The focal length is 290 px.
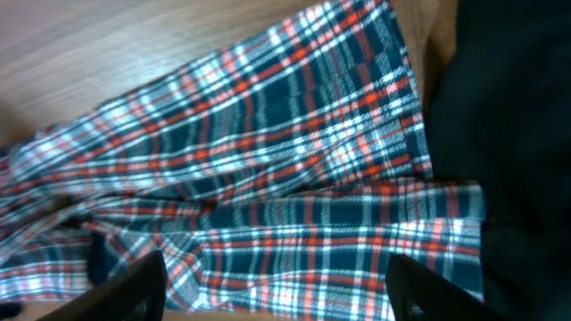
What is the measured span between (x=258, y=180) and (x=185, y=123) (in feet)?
0.25

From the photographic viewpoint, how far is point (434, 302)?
69 mm

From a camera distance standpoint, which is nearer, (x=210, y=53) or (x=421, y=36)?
(x=421, y=36)

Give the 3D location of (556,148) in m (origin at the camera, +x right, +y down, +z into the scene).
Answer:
(0.140, -0.006, 0.147)

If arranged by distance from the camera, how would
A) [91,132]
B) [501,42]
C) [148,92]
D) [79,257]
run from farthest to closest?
1. [79,257]
2. [91,132]
3. [148,92]
4. [501,42]

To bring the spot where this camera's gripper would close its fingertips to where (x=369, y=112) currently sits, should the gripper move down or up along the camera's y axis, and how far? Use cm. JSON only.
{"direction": "up", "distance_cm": 6.3}

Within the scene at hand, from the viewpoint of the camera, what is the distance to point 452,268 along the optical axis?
208 millimetres

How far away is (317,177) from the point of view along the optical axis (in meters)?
0.23

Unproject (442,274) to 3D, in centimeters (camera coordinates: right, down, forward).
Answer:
(11.7, 8.4, 21.1)

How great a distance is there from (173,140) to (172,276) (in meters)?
0.14

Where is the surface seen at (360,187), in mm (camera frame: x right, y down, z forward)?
(55, 20, 204)

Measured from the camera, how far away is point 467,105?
17.8cm

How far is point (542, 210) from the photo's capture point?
16.2 centimetres

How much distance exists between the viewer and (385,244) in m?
0.22

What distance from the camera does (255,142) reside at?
0.20 m

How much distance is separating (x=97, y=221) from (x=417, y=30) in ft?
1.09

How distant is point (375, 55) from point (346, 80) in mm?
22

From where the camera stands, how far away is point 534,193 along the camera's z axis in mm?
163

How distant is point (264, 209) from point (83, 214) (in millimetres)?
212

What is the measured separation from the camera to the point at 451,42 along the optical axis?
180mm

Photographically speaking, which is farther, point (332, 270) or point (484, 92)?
point (332, 270)

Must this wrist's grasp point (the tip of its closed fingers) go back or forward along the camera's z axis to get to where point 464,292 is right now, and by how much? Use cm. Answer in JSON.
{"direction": "back", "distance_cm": 2.8}

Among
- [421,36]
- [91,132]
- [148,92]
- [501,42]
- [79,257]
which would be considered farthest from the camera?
[79,257]

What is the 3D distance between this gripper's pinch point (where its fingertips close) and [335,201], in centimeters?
11.6

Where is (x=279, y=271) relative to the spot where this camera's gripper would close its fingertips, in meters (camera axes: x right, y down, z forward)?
(-0.002, 0.059, 0.148)

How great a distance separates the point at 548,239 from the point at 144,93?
287mm

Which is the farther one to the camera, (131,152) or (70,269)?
(70,269)
